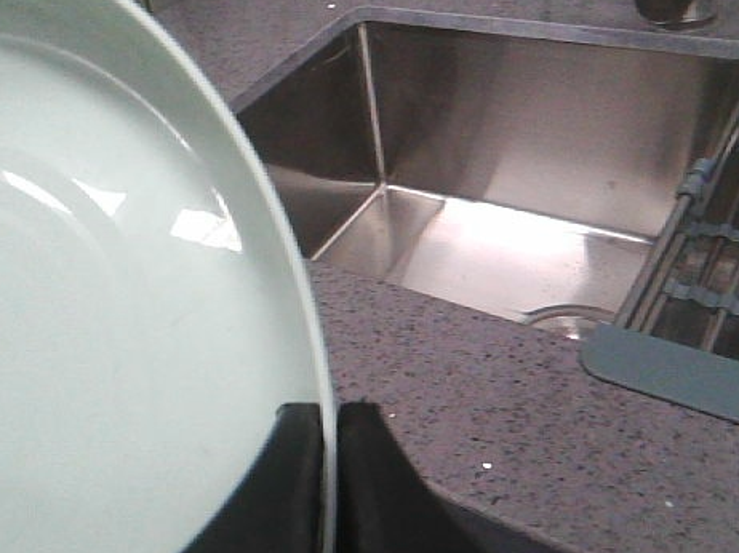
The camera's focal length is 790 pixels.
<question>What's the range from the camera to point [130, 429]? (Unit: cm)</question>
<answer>about 14.6 cm</answer>
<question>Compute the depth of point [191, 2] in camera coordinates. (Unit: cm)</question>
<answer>about 90.7 cm</answer>
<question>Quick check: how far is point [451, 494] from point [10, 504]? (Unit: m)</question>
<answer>about 0.214 m</answer>
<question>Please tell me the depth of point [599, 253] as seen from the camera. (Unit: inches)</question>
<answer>about 30.9 in</answer>
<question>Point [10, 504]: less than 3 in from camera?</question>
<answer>no</answer>
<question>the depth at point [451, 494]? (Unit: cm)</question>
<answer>about 33.1 cm</answer>
